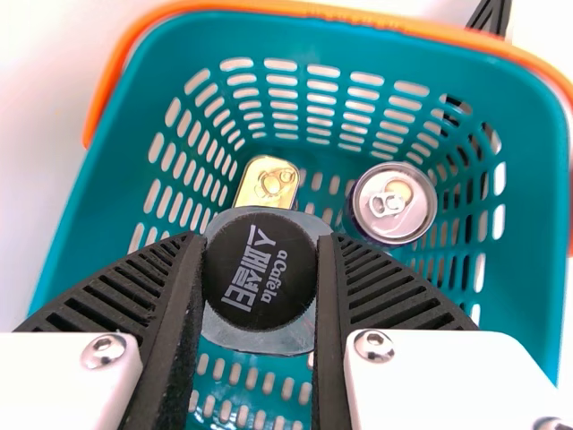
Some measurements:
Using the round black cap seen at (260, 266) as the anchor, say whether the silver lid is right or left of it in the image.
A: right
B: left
A
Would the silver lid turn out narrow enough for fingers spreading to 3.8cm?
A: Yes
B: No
B
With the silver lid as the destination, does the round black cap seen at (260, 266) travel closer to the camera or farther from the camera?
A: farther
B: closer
A
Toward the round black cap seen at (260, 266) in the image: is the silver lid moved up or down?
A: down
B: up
A
